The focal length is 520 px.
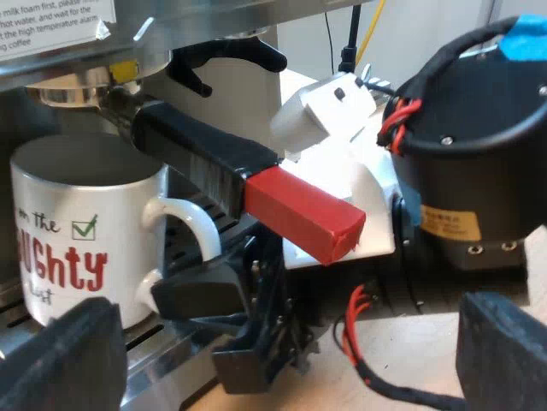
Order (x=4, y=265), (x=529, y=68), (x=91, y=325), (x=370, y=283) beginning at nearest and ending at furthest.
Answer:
(x=91, y=325), (x=529, y=68), (x=370, y=283), (x=4, y=265)

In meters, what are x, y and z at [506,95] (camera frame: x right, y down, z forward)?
(0.079, -0.043, 0.182)

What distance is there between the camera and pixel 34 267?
278mm

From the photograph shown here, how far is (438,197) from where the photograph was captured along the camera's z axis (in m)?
0.199

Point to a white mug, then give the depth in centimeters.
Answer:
(81, 231), 26.4 centimeters

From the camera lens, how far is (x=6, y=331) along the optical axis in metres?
0.308

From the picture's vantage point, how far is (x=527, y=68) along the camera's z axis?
0.183m

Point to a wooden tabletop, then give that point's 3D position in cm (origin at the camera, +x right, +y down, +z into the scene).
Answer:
(410, 342), at (9.9, 9.4, 39.5)

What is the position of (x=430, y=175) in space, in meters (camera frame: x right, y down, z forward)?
(0.056, -0.016, 0.194)

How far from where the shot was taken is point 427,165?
0.627 ft

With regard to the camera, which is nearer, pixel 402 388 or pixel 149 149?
pixel 149 149

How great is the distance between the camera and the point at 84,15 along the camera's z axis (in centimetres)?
19.2

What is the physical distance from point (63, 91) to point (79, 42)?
0.055 m

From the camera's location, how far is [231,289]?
0.812 feet

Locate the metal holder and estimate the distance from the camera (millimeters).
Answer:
[73,86], 232 millimeters

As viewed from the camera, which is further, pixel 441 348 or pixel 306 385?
pixel 441 348

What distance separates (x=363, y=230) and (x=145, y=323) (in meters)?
0.163

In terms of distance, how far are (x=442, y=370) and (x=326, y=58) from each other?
1.210m

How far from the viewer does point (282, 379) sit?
36.0cm

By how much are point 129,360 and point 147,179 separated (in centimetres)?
10.5
